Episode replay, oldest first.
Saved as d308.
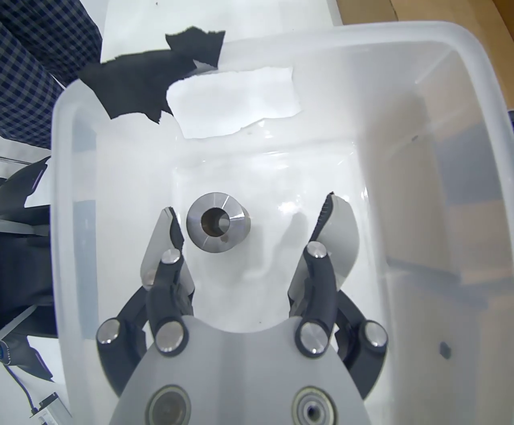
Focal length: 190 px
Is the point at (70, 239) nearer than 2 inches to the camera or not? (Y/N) N
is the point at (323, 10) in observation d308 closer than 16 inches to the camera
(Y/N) Y
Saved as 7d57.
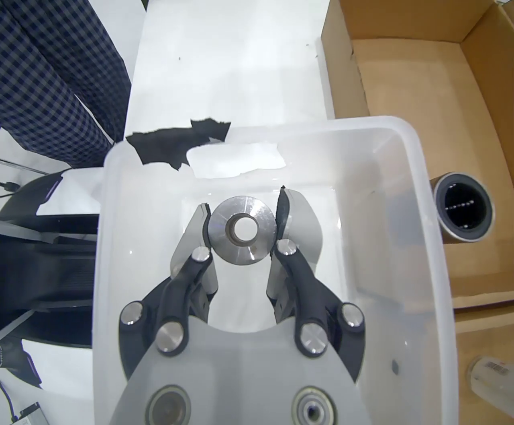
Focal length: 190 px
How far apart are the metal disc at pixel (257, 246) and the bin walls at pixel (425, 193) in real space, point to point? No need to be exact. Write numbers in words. four inches
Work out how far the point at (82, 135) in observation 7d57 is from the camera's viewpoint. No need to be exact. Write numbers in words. twenty-one inches
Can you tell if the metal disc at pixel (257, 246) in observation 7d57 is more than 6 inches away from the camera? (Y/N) N
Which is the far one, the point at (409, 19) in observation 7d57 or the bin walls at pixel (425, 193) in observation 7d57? the point at (409, 19) in observation 7d57
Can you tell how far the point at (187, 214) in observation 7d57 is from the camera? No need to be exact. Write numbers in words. eight inches
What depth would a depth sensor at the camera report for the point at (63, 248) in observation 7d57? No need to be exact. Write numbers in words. nineteen inches
